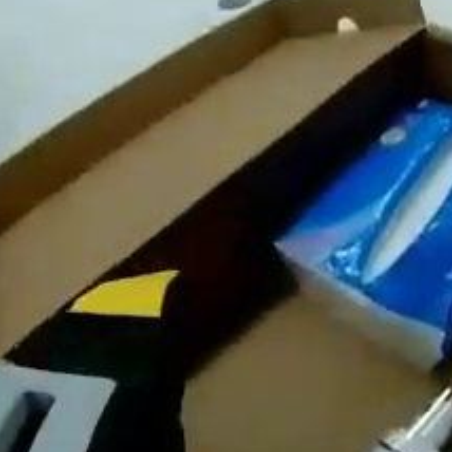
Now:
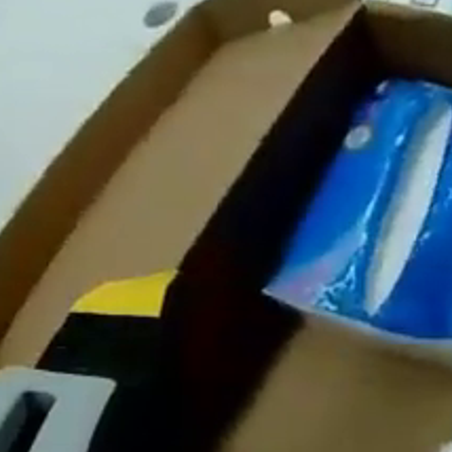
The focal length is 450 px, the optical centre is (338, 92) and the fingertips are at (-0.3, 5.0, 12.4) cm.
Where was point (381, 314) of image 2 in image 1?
[374, 285]
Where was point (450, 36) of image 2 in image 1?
out of view
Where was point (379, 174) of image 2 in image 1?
[403, 168]
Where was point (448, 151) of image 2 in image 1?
out of view
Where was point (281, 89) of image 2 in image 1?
[331, 82]
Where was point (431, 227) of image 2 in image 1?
[439, 222]
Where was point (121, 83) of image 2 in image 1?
[182, 49]
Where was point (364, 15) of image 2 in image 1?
[423, 37]
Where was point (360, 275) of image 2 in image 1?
[365, 248]
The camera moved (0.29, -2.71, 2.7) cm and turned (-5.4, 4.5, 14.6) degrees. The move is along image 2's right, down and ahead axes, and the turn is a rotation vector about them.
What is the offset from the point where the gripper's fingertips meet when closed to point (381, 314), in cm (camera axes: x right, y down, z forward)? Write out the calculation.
In image 1: (374, 285)
Lens distortion: too large to triangulate
Depth ≈ 16.6 cm
Right of the camera ≈ 1.7 cm
Down from the camera ≈ 9.0 cm
From the fingertips = (right, down, depth) - fingertips = (1.7, 9.0, 16.6) - (-0.3, 5.0, 12.4) = (2.0, 4.0, 4.2) cm
Would closing now pinch that exact spot? no
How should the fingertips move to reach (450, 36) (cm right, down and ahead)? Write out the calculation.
In image 1: out of view, so can't triangulate
Depth ≈ 22.5 cm
Right of the camera ≈ 5.8 cm
Down from the camera ≈ -2.8 cm
From the fingertips = (right, down, depth) - fingertips = (5.8, -2.8, 22.5) - (-0.3, 5.0, 12.4) = (6.1, -7.8, 10.1) cm
Would closing now pinch that exact spot? no
